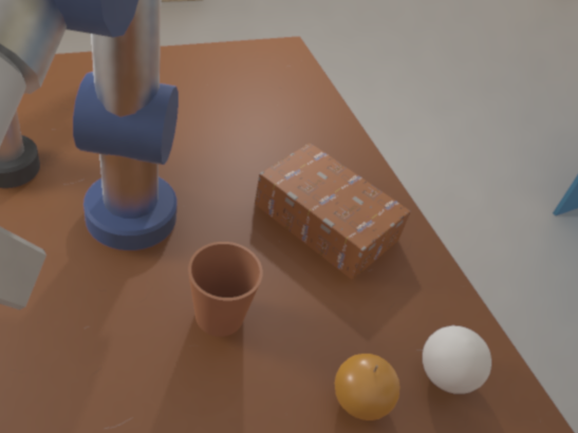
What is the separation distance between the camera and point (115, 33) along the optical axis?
0.288m

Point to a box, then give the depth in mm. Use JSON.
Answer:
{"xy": [331, 209], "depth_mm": 777}

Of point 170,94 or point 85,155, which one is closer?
point 170,94

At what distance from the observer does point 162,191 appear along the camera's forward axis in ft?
2.571

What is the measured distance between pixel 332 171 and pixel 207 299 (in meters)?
0.282

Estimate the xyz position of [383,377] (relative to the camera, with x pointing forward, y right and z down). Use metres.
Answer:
(0.622, 0.092, 0.158)

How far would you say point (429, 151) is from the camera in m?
2.105

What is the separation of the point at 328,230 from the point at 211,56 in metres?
0.473

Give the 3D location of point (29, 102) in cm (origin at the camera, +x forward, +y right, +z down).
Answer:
(91.8, -39.6, -17.3)

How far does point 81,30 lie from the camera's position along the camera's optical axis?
0.922 feet

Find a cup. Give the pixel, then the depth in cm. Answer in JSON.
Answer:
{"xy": [223, 280], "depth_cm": 70.9}

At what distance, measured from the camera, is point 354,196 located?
799mm

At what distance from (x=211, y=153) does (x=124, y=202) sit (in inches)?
8.31

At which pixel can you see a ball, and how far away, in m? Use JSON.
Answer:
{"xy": [457, 359], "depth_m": 0.647}

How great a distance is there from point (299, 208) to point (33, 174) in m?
0.356

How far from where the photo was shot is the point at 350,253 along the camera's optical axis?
2.481 feet

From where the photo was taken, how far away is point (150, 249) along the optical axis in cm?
76.0

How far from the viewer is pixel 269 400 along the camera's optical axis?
649 mm
